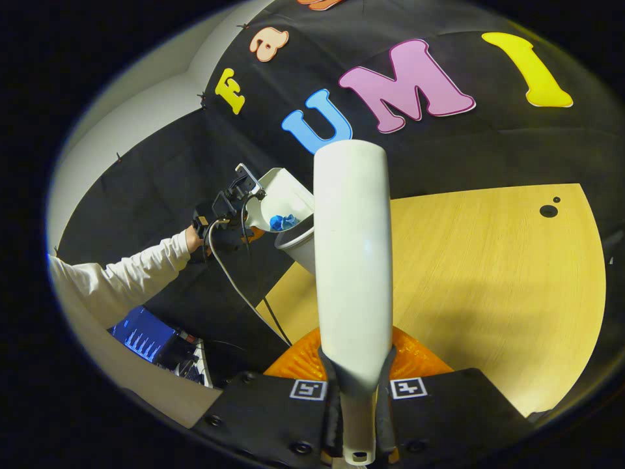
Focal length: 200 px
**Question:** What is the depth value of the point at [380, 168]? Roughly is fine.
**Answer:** 9 cm

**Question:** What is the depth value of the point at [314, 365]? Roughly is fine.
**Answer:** 8 cm

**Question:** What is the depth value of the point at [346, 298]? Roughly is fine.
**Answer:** 9 cm

